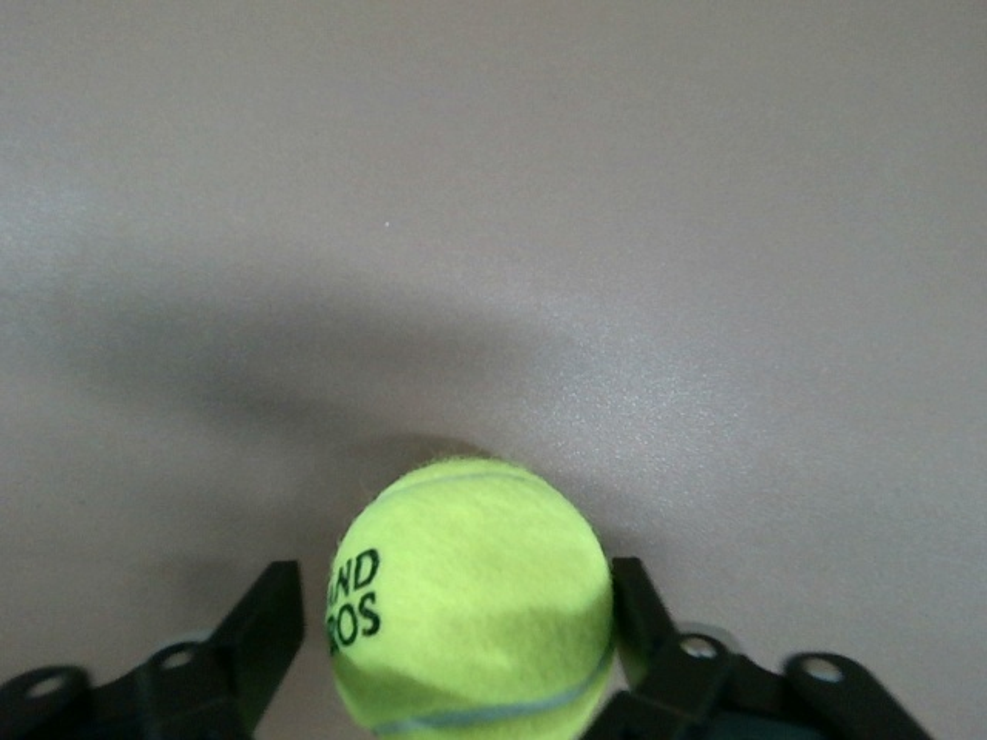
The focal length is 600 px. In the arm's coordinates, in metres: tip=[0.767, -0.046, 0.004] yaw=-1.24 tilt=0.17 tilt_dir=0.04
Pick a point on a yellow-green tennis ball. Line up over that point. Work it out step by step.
Yellow-green tennis ball: pixel (461, 594)
Spot straight below the gripper: (457, 589)
Gap right in the picture ≈ 0.002 m
Gap up in the picture ≈ 0.015 m
Picture right, in the arm's axes = (cos(yaw), sin(yaw)) = (cos(-1.24), sin(-1.24)) = (0.325, -0.946)
Picture up, in the arm's axes = (-sin(yaw), cos(yaw)) = (0.946, 0.325)
Move = gap right × picture right + gap up × picture up = 0.002 × (0.325, -0.946) + 0.015 × (0.946, 0.325) = (0.015, 0.003) m
New position = tip + move = (0.767, -0.046) + (0.015, 0.003) = (0.782, -0.043) m
Length of the move = √(0.015² + 0.003²) = 0.015 m
Already lined up (within 0.02 m)? 0.015 < 0.02, so yes
